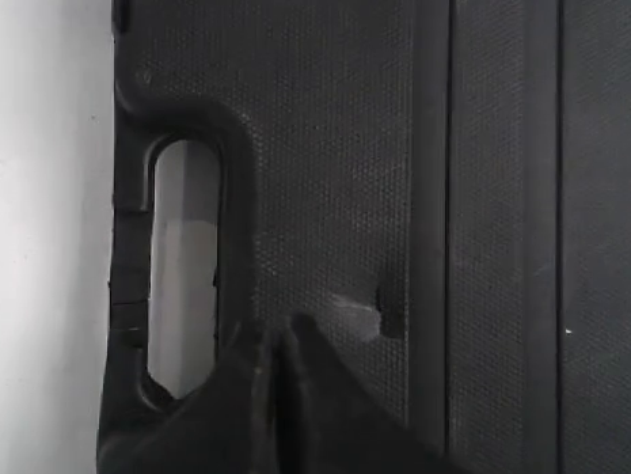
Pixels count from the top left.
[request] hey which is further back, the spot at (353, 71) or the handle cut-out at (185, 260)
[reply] the handle cut-out at (185, 260)
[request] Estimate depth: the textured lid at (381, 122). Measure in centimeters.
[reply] 22.7 centimeters
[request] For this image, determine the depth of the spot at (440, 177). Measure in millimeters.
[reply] 231 millimeters
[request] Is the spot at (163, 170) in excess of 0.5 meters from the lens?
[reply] no
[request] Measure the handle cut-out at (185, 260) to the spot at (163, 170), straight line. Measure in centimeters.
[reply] 3.8 centimeters
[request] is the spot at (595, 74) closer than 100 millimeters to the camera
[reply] no
